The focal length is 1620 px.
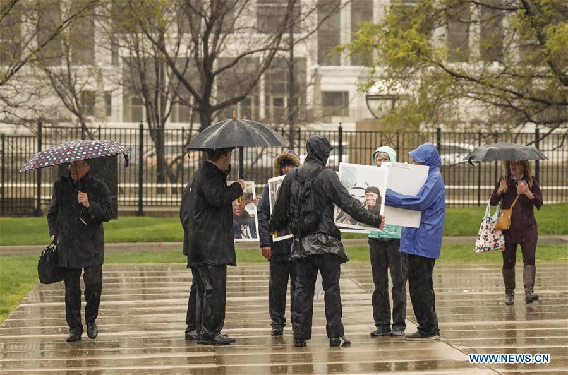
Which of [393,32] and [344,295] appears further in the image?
[393,32]

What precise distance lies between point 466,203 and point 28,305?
29565 millimetres

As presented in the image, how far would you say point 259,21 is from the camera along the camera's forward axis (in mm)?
62624

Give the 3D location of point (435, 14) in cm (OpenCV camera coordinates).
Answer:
(377, -432, 4039)

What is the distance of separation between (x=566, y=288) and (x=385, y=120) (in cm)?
1911

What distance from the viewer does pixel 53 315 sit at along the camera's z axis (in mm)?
17799

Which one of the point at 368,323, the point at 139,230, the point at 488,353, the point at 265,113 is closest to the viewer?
the point at 488,353

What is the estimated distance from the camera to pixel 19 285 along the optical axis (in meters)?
21.8

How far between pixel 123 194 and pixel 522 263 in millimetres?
21631

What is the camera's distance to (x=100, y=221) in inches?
601

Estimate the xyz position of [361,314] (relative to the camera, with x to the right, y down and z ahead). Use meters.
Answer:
(0.85, 1.38, 17.72)

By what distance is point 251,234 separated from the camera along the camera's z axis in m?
16.0

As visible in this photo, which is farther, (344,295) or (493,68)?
(493,68)

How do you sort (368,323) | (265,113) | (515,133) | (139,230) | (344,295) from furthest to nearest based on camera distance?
(265,113) → (515,133) → (139,230) → (344,295) → (368,323)

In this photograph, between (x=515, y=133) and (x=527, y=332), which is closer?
(x=527, y=332)

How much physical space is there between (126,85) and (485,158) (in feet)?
145

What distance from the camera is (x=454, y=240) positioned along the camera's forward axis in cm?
3378

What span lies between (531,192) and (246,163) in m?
29.5

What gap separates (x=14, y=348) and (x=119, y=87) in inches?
2155

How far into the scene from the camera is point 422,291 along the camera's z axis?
49.4 ft

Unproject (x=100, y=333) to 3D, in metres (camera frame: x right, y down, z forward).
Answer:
(-1.81, 1.45, 16.04)

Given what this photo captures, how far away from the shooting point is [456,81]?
38812 millimetres

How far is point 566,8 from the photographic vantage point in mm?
38812
